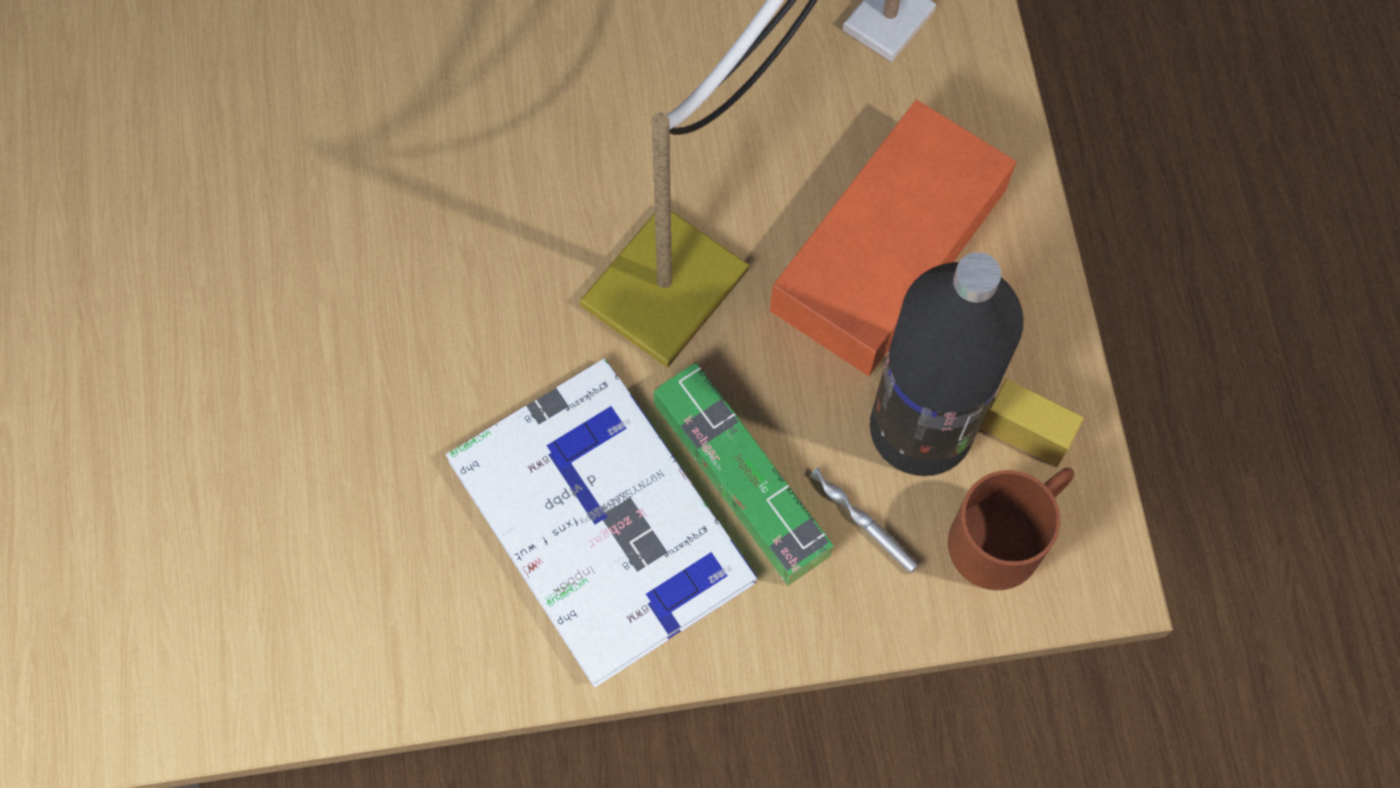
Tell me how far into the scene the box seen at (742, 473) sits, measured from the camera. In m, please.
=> Looks like 1.46 meters.
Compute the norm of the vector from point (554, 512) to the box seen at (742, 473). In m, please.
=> Around 0.16 meters, point to point.
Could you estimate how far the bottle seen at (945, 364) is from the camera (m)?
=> About 1.28 meters.
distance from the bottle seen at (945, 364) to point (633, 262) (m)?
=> Roughly 0.37 meters in a straight line.
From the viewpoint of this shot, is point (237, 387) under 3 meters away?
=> yes
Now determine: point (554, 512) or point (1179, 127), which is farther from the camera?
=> Point (1179, 127) sits farther back.
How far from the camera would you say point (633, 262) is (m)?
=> Estimated at 1.55 meters.
